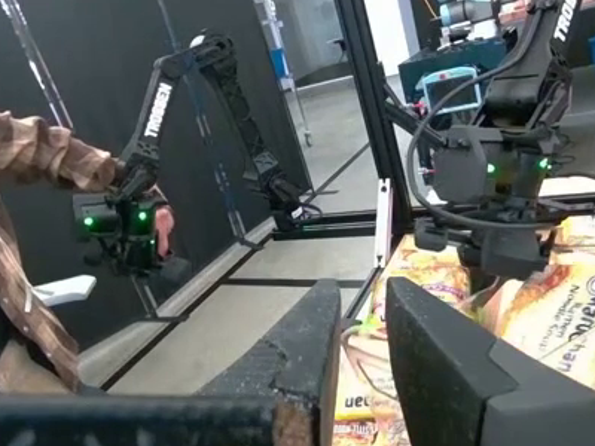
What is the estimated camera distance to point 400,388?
0.305ft

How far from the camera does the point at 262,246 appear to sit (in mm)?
3010

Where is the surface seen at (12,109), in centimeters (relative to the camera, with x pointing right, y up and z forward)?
(-117.2, 46.9, 200.2)

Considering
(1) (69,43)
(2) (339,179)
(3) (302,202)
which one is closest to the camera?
(3) (302,202)

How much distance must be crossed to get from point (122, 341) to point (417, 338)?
2510 mm

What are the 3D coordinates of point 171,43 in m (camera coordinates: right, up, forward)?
(-0.696, 0.997, 2.676)

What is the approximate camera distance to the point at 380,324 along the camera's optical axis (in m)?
0.622

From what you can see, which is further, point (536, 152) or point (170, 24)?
point (170, 24)

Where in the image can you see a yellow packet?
[574, 314]

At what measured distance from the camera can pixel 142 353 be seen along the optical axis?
2.242m

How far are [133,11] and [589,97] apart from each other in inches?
106.03

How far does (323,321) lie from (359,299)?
0.619 m

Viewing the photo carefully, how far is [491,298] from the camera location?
1.743ft

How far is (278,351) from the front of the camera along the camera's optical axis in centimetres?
7.0

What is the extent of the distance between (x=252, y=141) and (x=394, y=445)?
0.603 meters

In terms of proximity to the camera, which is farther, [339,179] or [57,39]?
[339,179]

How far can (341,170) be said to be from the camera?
3.859 meters

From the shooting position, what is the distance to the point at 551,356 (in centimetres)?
43.5
